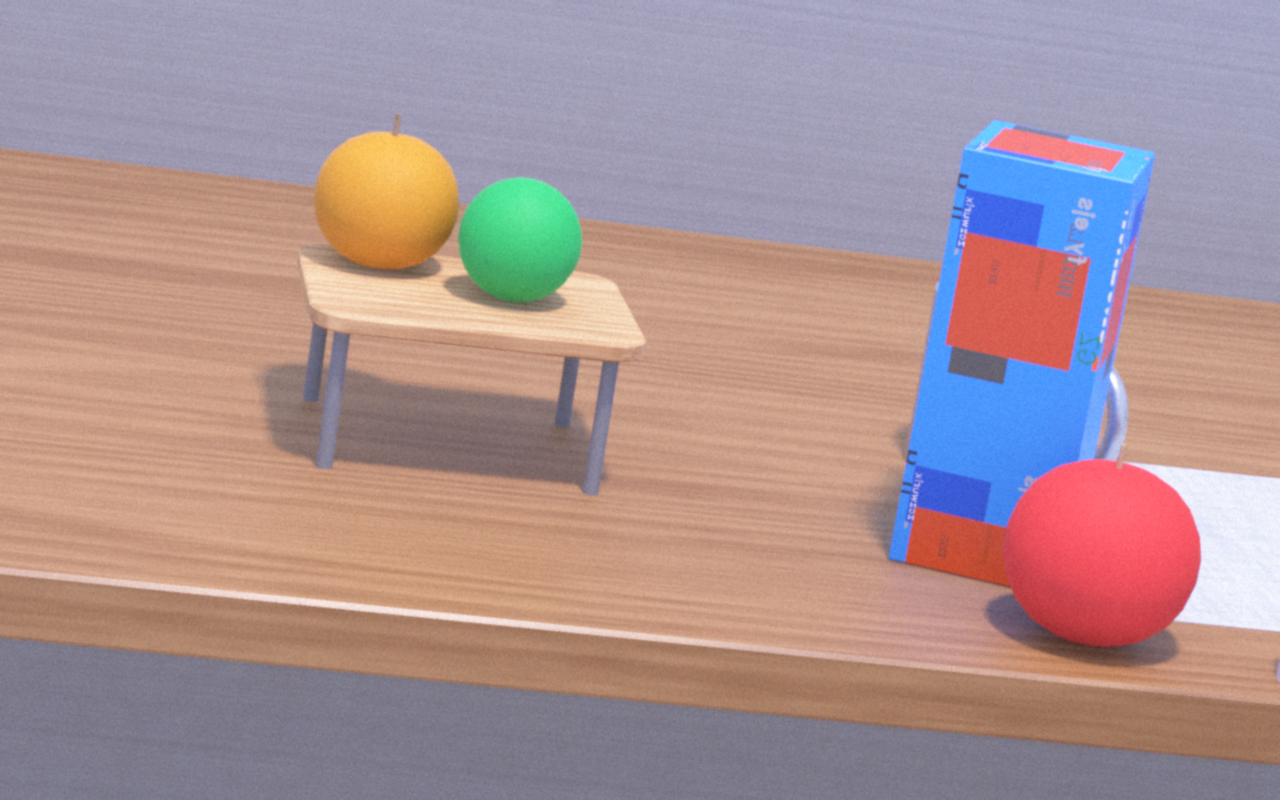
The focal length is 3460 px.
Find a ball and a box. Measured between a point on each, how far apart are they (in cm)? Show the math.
Ball: at (520, 240), depth ≈ 155.4 cm
Box: at (1017, 337), depth ≈ 150.7 cm
Offset in the image plane ≈ 22.3 cm
Depth offset = 155.4 − 150.7 = 4.7 cm
Straight-line distance = √(offset in the image plane² + depth offset²) = √(22.3² + 4.7²) = 22.8 cm
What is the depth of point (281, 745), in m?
2.164
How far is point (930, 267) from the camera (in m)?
2.103
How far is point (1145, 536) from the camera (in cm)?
143.7
